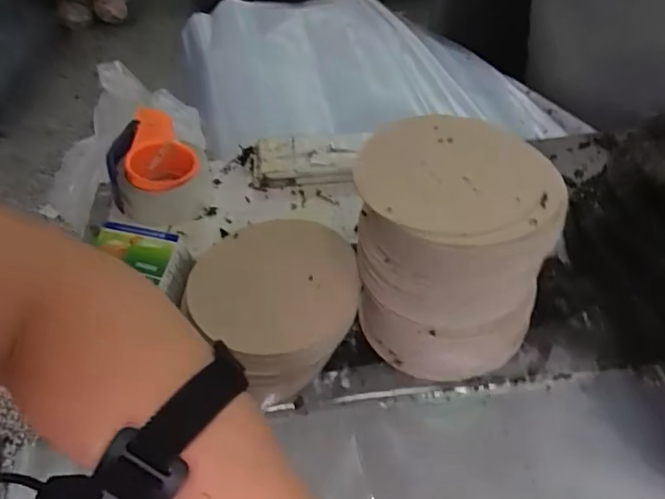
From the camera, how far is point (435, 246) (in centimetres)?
42.1

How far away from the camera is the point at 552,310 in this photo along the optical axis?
0.56m

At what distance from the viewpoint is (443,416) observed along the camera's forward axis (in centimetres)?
49.7

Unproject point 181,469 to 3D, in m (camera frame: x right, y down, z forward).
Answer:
(-0.066, 0.096, 0.251)

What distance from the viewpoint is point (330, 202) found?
0.67 metres

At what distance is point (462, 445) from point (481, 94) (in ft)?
2.21

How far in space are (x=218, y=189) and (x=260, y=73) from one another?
562mm

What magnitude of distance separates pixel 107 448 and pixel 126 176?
41.8cm

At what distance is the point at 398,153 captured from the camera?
507 mm

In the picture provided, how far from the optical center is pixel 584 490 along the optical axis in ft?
1.47

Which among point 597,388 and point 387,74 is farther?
point 387,74

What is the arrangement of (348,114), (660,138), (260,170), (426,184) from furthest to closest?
1. (348,114)
2. (260,170)
3. (660,138)
4. (426,184)

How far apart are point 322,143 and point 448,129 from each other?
0.697 feet

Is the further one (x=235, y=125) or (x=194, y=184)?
(x=235, y=125)

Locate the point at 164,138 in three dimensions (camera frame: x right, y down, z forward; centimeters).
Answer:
(-20.0, -13.2, 68.4)

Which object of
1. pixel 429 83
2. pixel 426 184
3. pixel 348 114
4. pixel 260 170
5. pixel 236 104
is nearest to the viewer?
pixel 426 184

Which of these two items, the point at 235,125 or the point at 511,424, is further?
the point at 235,125

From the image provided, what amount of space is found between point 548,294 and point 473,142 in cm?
18.9

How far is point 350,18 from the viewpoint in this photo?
1.04 metres

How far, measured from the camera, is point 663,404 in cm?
49.1

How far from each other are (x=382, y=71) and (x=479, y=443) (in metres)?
0.72

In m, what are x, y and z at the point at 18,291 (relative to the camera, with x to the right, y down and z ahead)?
(-0.135, 0.018, 0.249)

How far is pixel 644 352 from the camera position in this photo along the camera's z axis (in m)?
0.52
